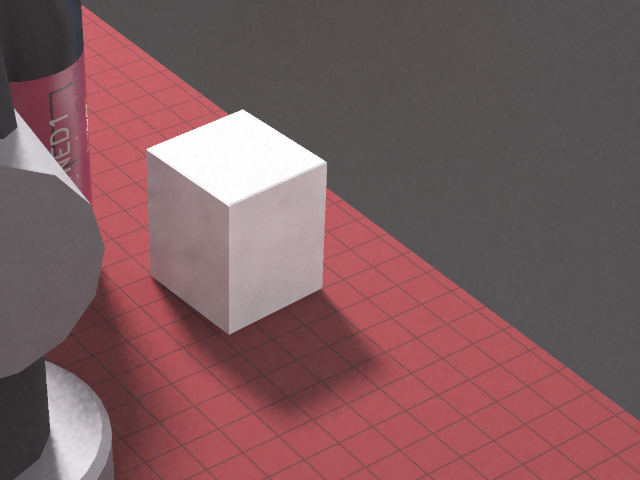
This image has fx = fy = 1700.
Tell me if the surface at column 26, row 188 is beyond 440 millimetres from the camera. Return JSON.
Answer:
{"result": true}
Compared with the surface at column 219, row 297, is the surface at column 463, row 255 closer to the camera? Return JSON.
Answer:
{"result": false}
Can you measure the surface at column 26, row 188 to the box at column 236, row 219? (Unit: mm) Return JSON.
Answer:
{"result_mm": 208}
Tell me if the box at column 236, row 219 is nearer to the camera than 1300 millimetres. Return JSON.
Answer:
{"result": true}
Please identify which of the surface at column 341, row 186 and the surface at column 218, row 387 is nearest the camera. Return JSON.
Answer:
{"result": "surface at column 218, row 387"}
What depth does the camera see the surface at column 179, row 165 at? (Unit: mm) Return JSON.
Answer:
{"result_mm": 828}
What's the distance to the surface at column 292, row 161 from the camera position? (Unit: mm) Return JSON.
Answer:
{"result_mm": 834}
